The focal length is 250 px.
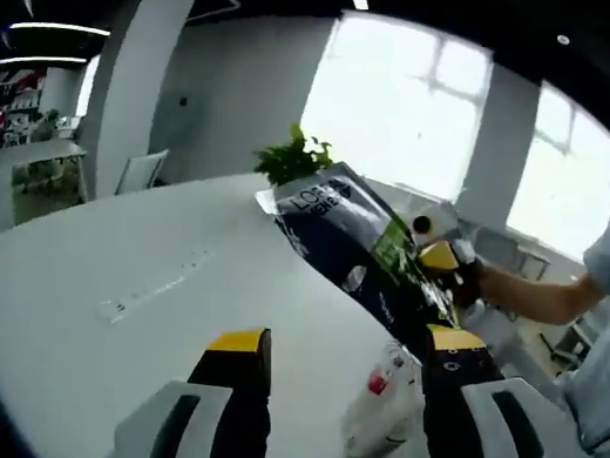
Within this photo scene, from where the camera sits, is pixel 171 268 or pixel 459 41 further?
pixel 459 41

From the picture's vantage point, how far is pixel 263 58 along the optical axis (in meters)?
2.146

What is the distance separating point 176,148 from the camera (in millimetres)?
2619

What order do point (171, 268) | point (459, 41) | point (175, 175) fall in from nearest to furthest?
1. point (171, 268)
2. point (459, 41)
3. point (175, 175)

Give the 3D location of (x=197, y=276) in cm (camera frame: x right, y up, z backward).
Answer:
(-24.5, -10.7, -52.0)

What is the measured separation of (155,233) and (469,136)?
2.515 metres

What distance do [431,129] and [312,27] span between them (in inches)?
63.87

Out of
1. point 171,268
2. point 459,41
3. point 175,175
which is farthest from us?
point 175,175

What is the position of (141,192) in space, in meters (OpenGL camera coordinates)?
(-0.702, 0.148, -0.881)

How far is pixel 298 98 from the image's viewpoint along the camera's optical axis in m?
2.191

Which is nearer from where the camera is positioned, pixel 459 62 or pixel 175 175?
pixel 459 62

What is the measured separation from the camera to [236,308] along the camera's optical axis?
46.4cm

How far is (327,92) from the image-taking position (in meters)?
2.135

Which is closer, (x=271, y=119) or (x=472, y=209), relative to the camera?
(x=472, y=209)

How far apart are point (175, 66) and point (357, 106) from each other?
2389mm

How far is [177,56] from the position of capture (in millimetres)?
2324

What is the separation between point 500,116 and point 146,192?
2.819 metres

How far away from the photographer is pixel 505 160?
1.761 m

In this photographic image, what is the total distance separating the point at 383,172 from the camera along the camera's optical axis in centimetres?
220.7

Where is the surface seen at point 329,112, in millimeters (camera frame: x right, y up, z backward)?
(207, 1115, -2186)

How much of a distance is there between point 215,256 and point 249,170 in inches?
80.11

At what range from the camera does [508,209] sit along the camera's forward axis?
6.085 feet

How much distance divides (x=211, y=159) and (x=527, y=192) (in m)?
3.400
